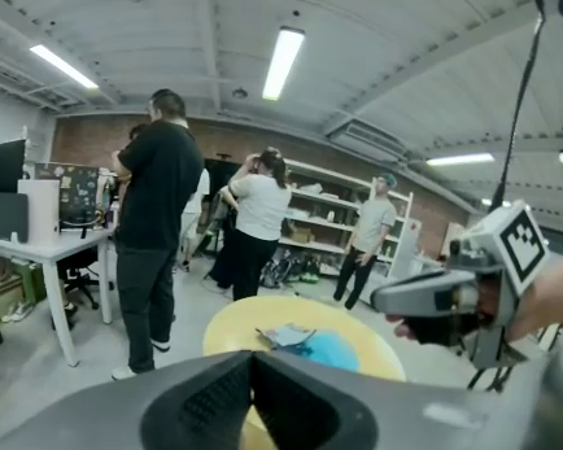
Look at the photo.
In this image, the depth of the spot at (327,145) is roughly 3.95 m.
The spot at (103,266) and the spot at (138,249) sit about 0.64 m from each other.
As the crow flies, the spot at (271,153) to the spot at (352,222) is 3.11 m.
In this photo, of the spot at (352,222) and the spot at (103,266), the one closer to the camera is the spot at (103,266).
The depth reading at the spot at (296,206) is 3.72 m.
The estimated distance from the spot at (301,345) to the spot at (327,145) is 4.09 m.
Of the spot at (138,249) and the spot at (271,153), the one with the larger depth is the spot at (271,153).
